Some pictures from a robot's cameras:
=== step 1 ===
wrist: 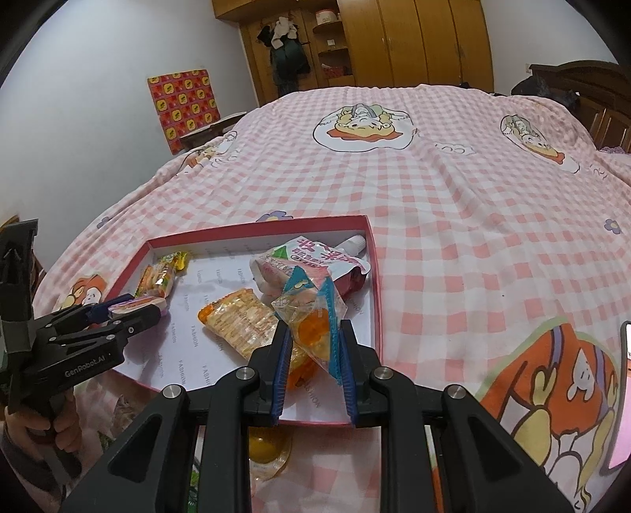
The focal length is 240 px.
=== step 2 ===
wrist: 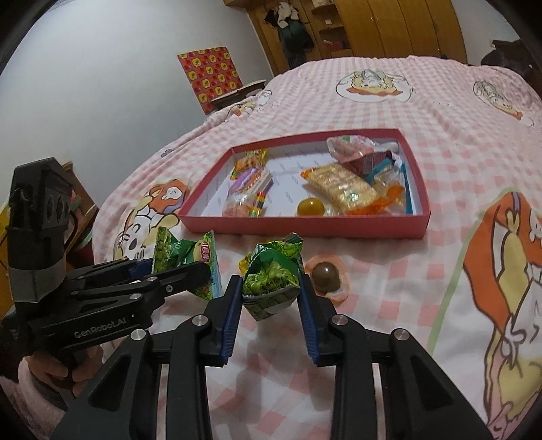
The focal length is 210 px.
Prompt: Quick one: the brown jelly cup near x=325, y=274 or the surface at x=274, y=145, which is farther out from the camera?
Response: The surface at x=274, y=145.

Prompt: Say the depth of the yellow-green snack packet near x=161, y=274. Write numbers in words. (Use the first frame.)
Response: Nine inches.

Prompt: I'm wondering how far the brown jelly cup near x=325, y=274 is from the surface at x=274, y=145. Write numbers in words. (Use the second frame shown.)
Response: Nine inches.

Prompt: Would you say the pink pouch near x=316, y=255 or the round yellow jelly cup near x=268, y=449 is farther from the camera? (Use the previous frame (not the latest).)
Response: The pink pouch.

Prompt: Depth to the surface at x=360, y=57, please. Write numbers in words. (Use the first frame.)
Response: Seventy-five inches.

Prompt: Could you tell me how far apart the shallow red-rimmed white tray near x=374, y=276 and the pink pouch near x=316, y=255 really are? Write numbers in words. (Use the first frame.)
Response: Two inches.

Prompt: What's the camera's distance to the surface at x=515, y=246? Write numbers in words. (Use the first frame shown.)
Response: Six inches.

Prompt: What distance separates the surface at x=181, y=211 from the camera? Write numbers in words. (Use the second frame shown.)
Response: Ten inches.

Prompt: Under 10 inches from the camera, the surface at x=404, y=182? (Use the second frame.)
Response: Yep.

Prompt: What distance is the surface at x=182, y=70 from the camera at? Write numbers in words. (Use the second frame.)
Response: Sixty inches.

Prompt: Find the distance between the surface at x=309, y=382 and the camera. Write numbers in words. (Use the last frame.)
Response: Four inches.

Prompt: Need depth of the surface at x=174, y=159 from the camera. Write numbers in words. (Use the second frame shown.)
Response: Twenty-one inches.

